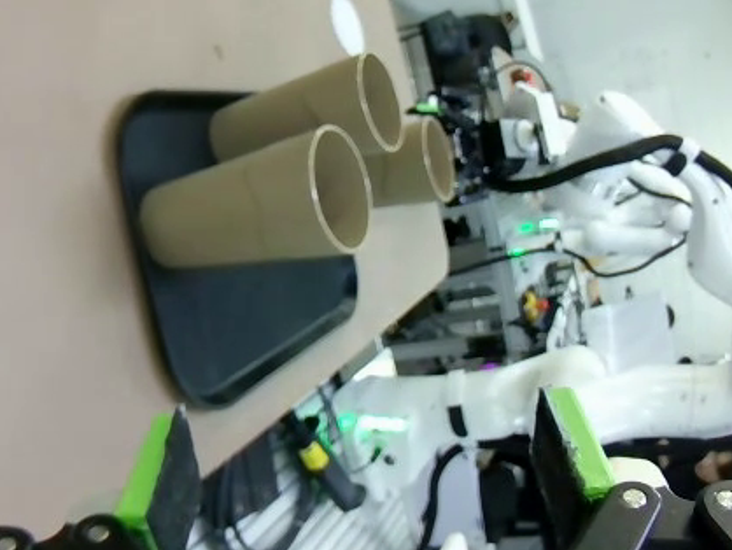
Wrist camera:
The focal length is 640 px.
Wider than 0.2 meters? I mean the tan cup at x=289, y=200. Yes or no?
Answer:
no
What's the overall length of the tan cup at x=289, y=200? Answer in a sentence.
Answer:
It's about 0.169 meters long.
